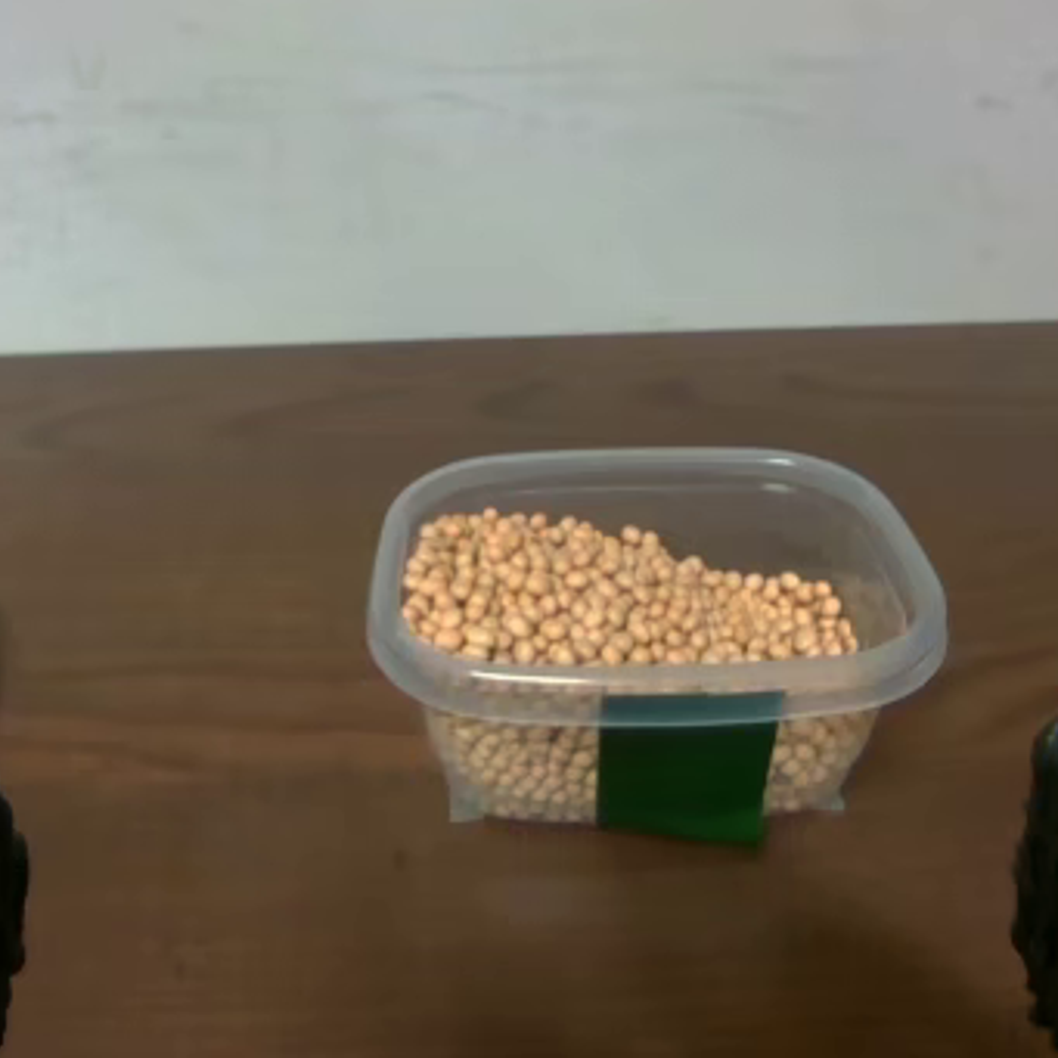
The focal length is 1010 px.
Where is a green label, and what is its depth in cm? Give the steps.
Location: (684, 767)
Edge pixels: (601, 753), (767, 770)
Span in pixels = √((767 − 601)² + (770 − 753)²) = 167 px
Real span ≈ 4.5 cm
Depth = focal length × real span ÷ span in pixels = 1010 × 4.5 ÷ 167 = 27.2 cm
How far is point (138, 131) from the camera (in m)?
0.538
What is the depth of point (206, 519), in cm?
45.6
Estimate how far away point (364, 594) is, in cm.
40.3
